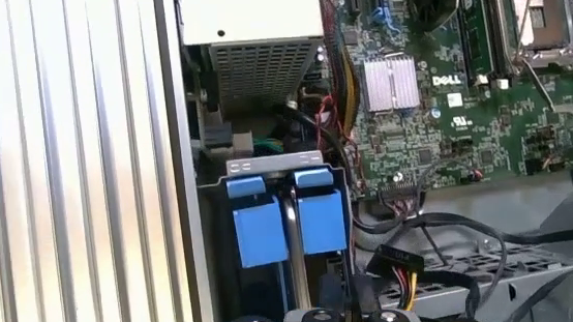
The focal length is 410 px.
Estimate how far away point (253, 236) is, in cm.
18.5
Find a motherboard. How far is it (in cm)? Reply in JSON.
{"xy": [487, 70], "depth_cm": 33.6}
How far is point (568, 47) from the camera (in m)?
0.378
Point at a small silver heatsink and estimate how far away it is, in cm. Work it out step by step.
Position in the image: (391, 81)
Endpoints: (389, 58), (394, 109)
Span in pixels = √((394 - 389)² + (109 - 58)²) = 51 px
Physical span ≈ 4.2 cm
Depth = focal length × physical span / span in pixels = 410 × 4.2 / 51 = 33.8 cm
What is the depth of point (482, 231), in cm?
35.7
